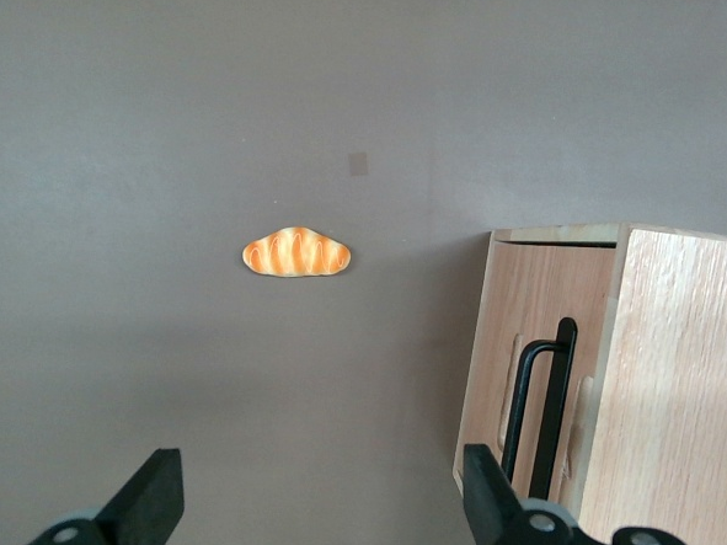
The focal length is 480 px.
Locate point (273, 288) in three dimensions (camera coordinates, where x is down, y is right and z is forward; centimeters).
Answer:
(2.1, -11.9, 63.2)

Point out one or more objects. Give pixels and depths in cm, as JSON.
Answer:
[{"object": "top drawer", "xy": [588, 401], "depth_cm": 33.3}, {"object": "long black handle", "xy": [560, 396], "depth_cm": 37.0}]

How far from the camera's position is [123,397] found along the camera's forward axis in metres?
0.639

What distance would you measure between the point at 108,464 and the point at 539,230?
2.069 feet

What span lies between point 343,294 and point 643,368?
386 mm

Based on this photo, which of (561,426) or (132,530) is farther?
(561,426)

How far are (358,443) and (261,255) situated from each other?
0.940ft

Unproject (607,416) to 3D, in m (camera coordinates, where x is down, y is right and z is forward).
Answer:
(0.095, 0.160, 0.313)

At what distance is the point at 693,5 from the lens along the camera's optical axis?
0.618 m

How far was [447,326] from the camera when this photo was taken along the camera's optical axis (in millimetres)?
639

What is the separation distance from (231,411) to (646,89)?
693 millimetres

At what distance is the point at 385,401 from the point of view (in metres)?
0.644

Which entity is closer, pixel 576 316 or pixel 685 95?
pixel 576 316

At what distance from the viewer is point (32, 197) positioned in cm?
61.9

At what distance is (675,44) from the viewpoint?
0.621 m

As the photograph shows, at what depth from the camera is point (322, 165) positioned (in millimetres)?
623

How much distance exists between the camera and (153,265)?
2.058 feet
